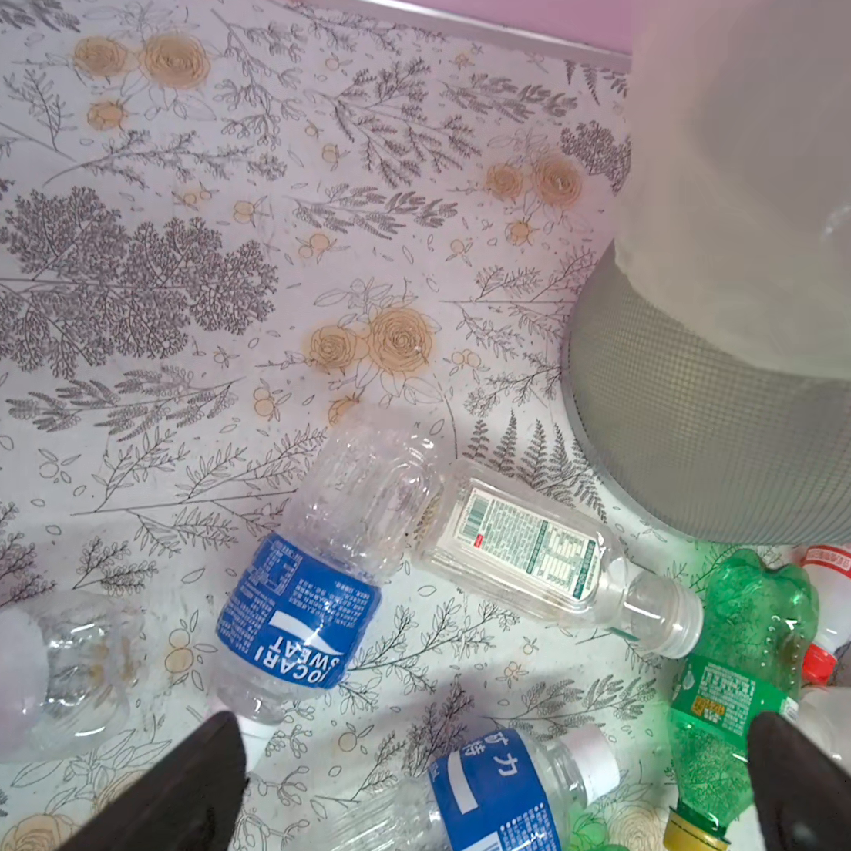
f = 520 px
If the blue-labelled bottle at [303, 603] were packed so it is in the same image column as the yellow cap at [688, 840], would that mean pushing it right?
yes

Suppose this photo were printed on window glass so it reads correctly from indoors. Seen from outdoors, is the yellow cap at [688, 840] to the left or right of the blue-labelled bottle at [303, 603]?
left

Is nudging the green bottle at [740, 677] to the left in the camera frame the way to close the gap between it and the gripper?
yes

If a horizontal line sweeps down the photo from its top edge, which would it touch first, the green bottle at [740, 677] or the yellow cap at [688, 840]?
the green bottle

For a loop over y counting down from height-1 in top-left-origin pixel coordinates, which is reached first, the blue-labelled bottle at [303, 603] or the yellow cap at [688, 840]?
the yellow cap

